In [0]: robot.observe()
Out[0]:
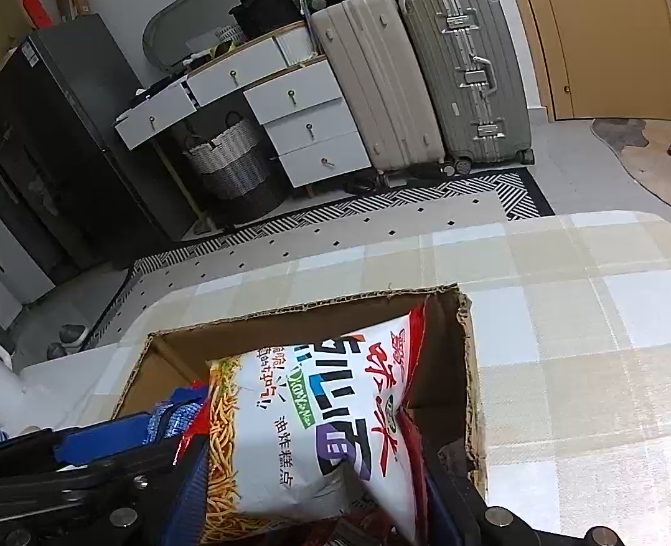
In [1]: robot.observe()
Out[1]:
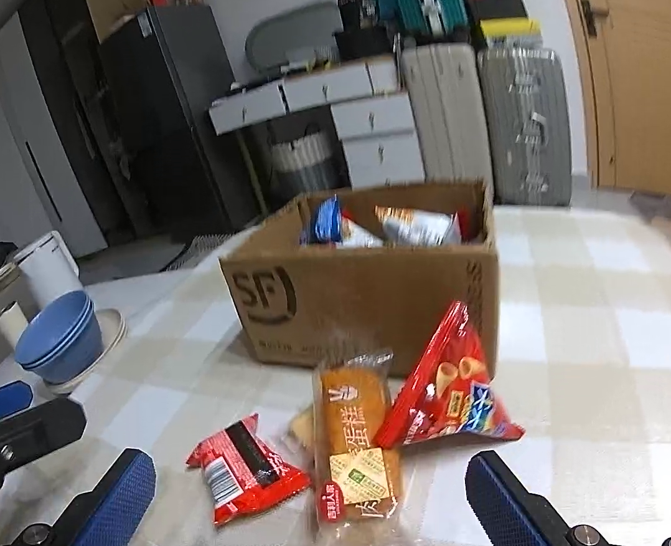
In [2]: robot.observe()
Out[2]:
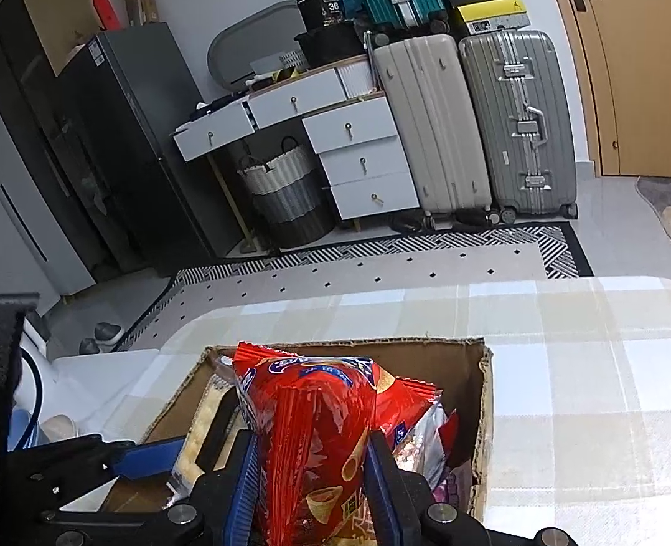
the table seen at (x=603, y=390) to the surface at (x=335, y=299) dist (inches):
12.5
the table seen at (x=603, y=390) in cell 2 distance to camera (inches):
9.6
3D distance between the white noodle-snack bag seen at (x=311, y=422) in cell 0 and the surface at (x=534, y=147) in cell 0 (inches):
70.2
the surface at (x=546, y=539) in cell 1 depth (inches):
2.2
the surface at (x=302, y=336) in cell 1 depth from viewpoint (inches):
11.7
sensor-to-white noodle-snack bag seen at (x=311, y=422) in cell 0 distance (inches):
3.8
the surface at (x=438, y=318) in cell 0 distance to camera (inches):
7.3
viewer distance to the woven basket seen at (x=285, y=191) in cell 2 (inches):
70.0
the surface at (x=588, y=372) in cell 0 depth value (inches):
8.7
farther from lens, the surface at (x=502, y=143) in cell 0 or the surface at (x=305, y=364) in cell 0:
surface at (x=502, y=143) in cell 0
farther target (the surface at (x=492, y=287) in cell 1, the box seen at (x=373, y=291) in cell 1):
box seen at (x=373, y=291) in cell 1
